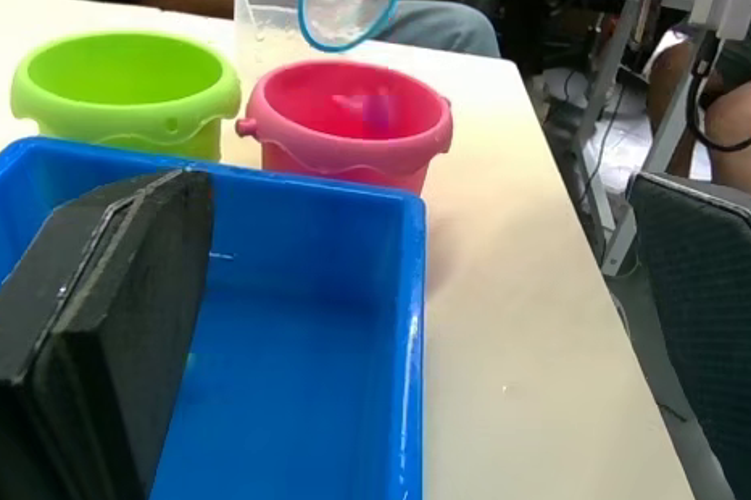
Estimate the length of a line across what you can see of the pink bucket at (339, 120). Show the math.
Physical size ~ 10.8 cm
Edge pixels: (249, 106), (449, 137)
Size in pixels = sqrt((449 - 249)**2 + (137 - 106)**2) = 202 px
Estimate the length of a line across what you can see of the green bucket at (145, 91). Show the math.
Physical size ~ 11.3 cm
Edge pixels: (17, 72), (238, 105)
Size in pixels = sqrt((238 - 17)**2 + (105 - 72)**2) = 223 px
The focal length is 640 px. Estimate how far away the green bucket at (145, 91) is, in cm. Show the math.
Depth = focal length * physical size / size in pixels = 640 * 11.3 / 223 = 32.4 cm
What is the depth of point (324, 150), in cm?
31.6
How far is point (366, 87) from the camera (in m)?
0.395
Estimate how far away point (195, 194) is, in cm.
9.0
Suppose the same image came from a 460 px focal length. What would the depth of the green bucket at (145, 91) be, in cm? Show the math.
Depth = focal length * physical size / size in pixels = 460 * 11.3 / 223 = 23.3 cm
